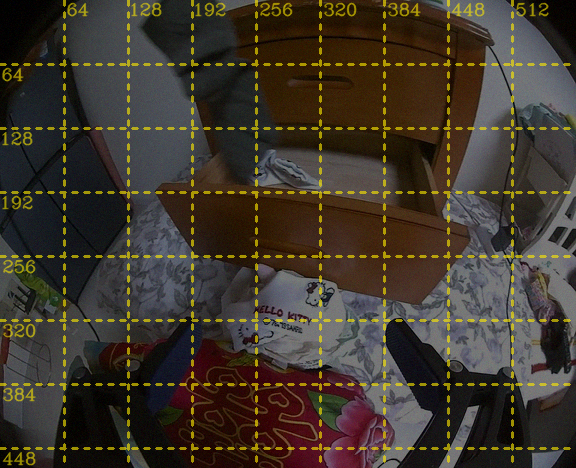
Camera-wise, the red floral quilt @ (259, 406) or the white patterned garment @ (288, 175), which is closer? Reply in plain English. Between the red floral quilt @ (259, 406) and the white patterned garment @ (288, 175), the lens is nearest to the red floral quilt.
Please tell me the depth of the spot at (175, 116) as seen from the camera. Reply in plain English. The camera sees the spot at (175, 116) at a depth of 76.9 cm.
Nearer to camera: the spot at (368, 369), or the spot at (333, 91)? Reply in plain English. For the spot at (368, 369) versus the spot at (333, 91), closer to the camera is the spot at (333, 91).
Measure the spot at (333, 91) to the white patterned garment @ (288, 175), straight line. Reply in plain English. Going straight from the spot at (333, 91) to the white patterned garment @ (288, 175) covers 15.6 cm.
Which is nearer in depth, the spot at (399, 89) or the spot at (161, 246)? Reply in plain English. Between the spot at (399, 89) and the spot at (161, 246), the one more in the foreground is the spot at (399, 89).
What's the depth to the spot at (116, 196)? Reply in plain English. From the viewpoint of this photo, the spot at (116, 196) is 119.8 cm away.
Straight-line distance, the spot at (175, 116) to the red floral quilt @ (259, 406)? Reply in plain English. The Euclidean distance from the spot at (175, 116) to the red floral quilt @ (259, 406) measures 109.9 cm.
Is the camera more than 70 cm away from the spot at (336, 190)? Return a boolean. false
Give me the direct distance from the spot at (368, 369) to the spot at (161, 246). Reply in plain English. Going straight from the spot at (368, 369) to the spot at (161, 246) covers 60.6 cm.
